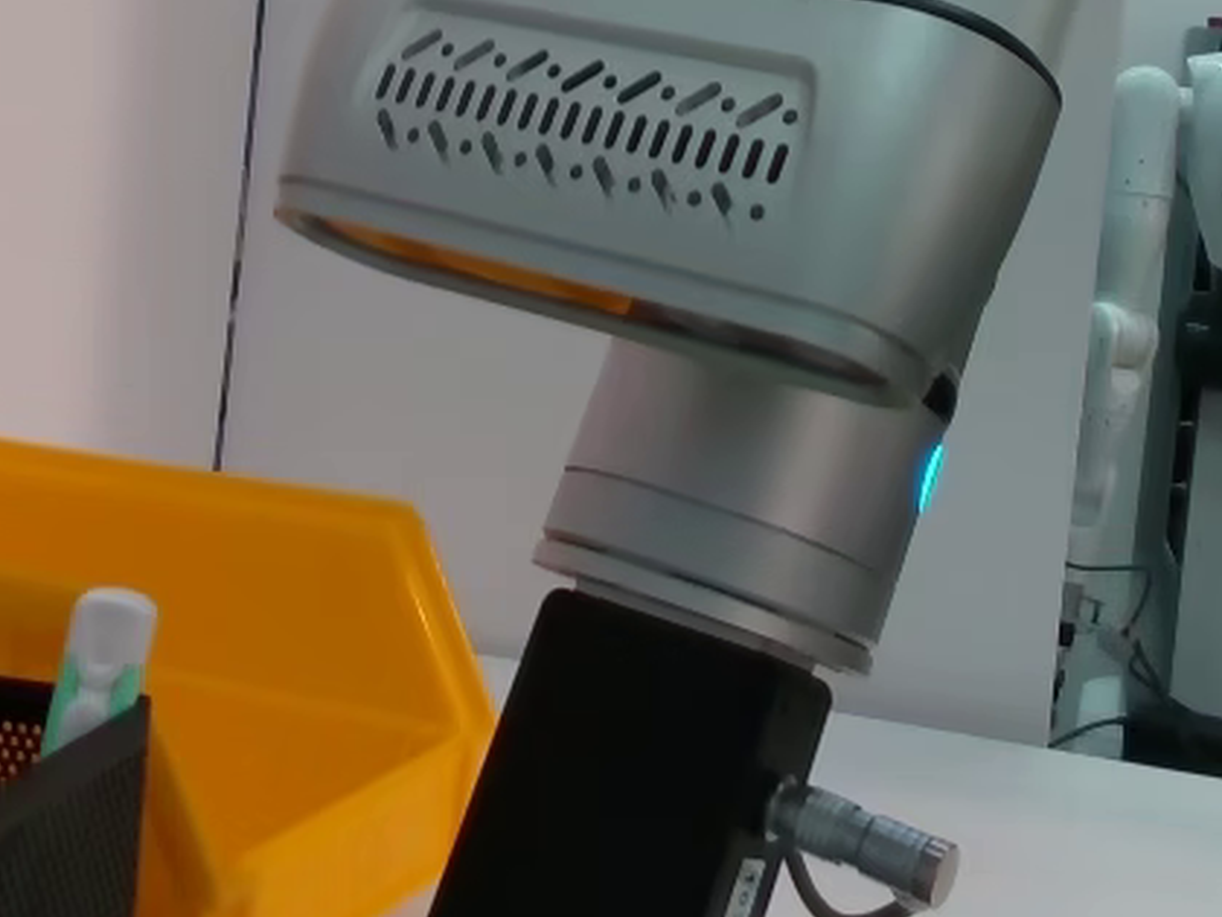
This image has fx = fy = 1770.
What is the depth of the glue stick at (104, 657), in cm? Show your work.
Real size ≈ 2.7 cm
Edge pixels: (86, 733), (121, 589)
Size in the image = √((121 − 86)² + (733 − 589)²) = 148 px
Depth = focal length × real size / size in the image = 1770 × 2.7 / 148 = 32.3 cm
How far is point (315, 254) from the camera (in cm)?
81.8
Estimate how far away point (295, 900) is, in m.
0.411
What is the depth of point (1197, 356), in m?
2.272
